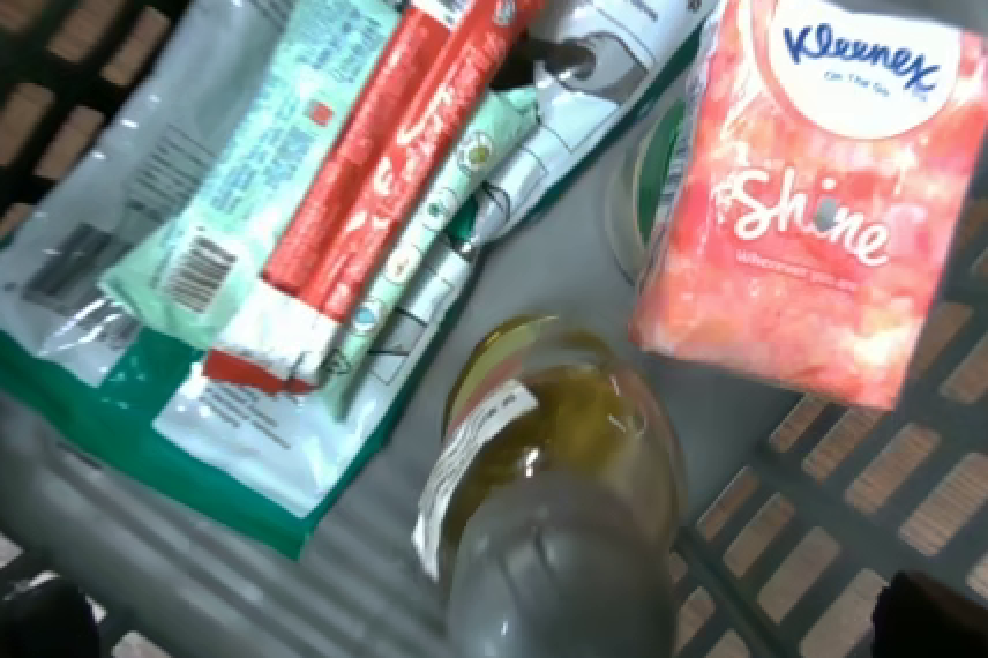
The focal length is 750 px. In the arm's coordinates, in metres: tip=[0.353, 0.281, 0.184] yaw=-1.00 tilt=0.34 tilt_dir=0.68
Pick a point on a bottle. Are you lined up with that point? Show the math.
Bottle: at (555, 492)
Going straight down, the gripper lands at: (480, 608)
Error right in the image ≈ 0.009 m
Error up in the image ≈ 0.013 m
Image right, in the arm's axes = (cos(yaw), sin(yaw)) = (cos(-1.00), sin(-1.00)) = (0.540, -0.841)
Image up, in the arm's axes = (-sin(yaw), cos(yaw)) = (0.841, 0.540)
Move = error right × image right + error up × image up = 0.009 × (0.540, -0.841) + 0.013 × (0.841, 0.540) = (0.016, -0.001) m
New position = tip + move = (0.353, 0.281) + (0.016, -0.001) = (0.369, 0.280) m
Distance to move = √(0.016² + (-0.001)²) = 0.016 m
Lined up (within 0.02 m)? 0.016 < 0.02, so yes
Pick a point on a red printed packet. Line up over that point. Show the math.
Red printed packet: at (841, 98)
Going straight down, the gripper lands at: (480, 608)
Error right in the image ≈ 0.064 m
Error up in the image ≈ 0.077 m
Image right, in the arm's axes = (cos(yaw), sin(yaw)) = (cos(-1.00), sin(-1.00)) = (0.540, -0.841)
Image up, in the arm's axes = (-sin(yaw), cos(yaw)) = (0.841, 0.540)
Move = error right × image right + error up × image up = 0.064 × (0.540, -0.841) + 0.077 × (0.841, 0.540) = (0.099, -0.012) m
New position = tip + move = (0.353, 0.281) + (0.099, -0.012) = (0.452, 0.269) m
Distance to move = √(0.099² + (-0.012)²) = 0.100 m
Lined up before moving (within 0.02 m)? 0.100 ≥ 0.02, so no
